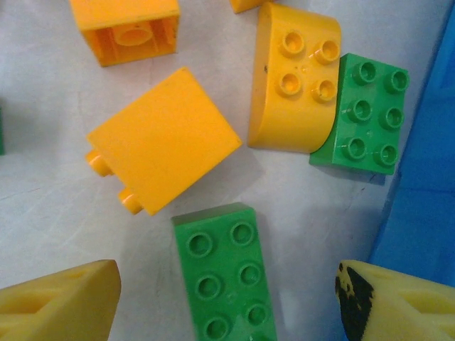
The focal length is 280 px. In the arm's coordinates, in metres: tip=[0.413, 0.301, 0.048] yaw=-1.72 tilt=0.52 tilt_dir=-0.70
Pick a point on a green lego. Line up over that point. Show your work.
Green lego: at (218, 245)
Going straight down, the gripper lands at: (218, 264)
Gap right in the picture: about 0.000 m
Gap up in the picture: about 0.007 m
Picture right, in the arm's axes = (cos(yaw), sin(yaw)) = (cos(-1.72), sin(-1.72)) = (-0.149, -0.989)
Picture up, in the arm's axes = (-sin(yaw), cos(yaw)) = (0.989, -0.149)
Move = gap right * picture right + gap up * picture up = 0.000 * (-0.149, -0.989) + 0.007 * (0.989, -0.149) = (0.007, -0.001) m
Goal = tip + move = (0.413, 0.301) + (0.007, -0.001) = (0.420, 0.300) m
Distance to move = sqrt(0.007^2 + (-0.001)^2) = 0.007 m
Lined up to begin with (within 0.02 m)? 0.007 < 0.02, so yes
